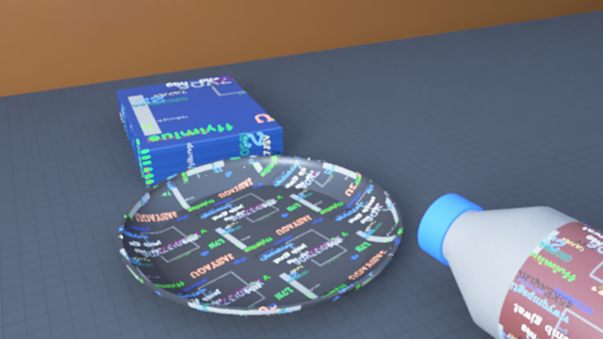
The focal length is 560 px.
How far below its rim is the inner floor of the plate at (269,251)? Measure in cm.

1.3

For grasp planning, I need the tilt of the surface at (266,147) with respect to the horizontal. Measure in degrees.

90

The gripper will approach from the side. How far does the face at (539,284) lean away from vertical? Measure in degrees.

38

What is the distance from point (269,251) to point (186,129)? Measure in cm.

12.3

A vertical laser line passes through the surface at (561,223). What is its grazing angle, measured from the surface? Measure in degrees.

86

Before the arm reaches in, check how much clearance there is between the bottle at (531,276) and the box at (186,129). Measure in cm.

14.4

